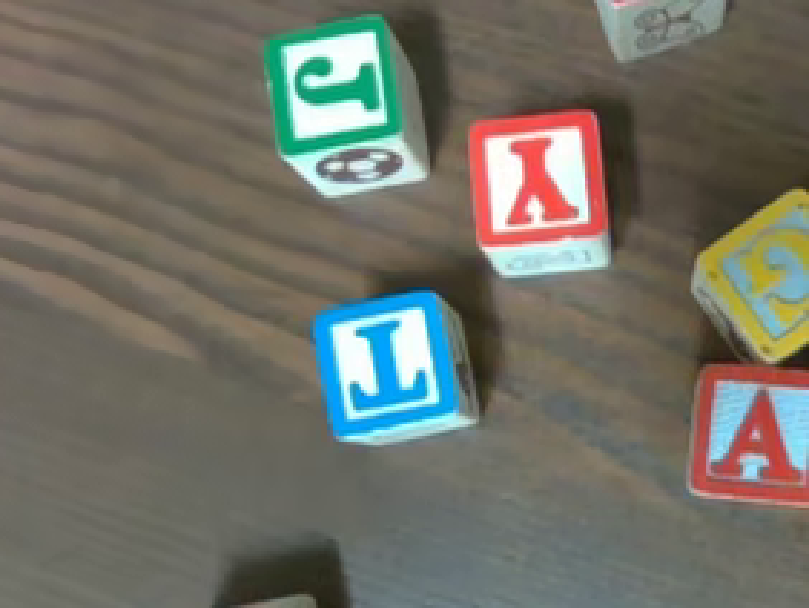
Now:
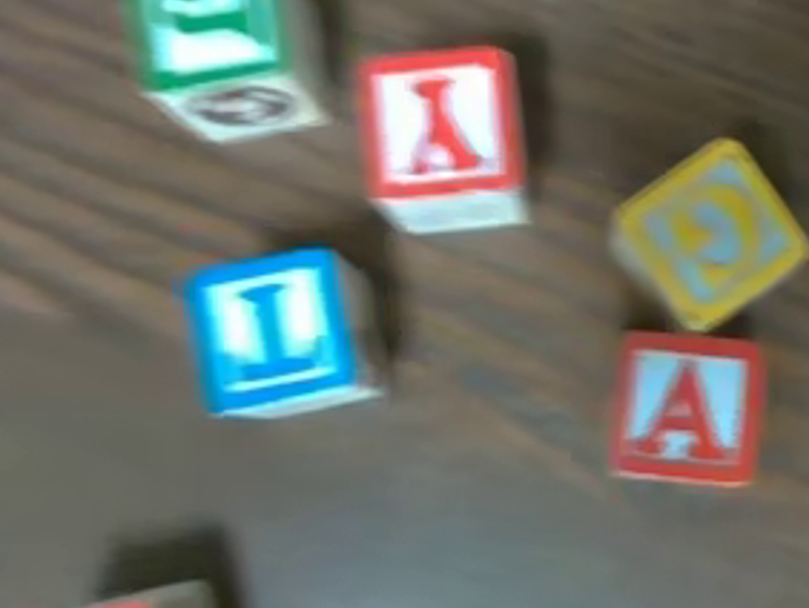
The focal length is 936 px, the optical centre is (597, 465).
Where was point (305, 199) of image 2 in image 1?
[411, 247]
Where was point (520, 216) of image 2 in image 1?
[607, 261]
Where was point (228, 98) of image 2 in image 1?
[346, 160]
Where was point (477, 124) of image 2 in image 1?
[569, 179]
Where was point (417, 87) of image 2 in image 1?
[515, 147]
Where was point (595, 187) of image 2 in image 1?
[674, 234]
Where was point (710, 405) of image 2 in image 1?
[782, 431]
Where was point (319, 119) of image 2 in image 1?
[423, 176]
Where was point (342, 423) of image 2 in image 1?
[443, 448]
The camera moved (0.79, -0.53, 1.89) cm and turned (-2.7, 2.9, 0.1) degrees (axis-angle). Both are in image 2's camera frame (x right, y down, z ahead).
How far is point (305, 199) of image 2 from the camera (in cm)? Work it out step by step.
In image 1: (411, 247)
Lens distortion: small
Corrected for the turn = (411, 247) rotated by (2.7, -2.9, -0.1) degrees = (358, 197)
Disparity in x = 358 − 305 = 53 px
Pixels from centre = 358 − 597 = -239 px
Depth = (focal length × move right − pixels from centre × move ahead) / disparity = (936 × 0.79 − (-239) × 1.89) / 53 = (739.44 − (-451.71)) / 53 = 1191.15 / 53 = 22.5 cm
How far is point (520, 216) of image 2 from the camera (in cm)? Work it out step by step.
In image 1: (607, 261)
Lens distortion: small
Corrected for the turn = (607, 261) rotated by (2.7, -2.9, -0.1) degrees = (559, 214)
Disparity in x = 559 − 520 = 39 px
Pixels from centre = 559 − 597 = -38 px
Depth = (focal length × move right − pixels from centre × move ahead) / disparity = (936 × 0.79 − (-38) × 1.89) / 39 = (739.44 − (-71.82)) / 39 = 811.26 / 39 = 20.8 cm
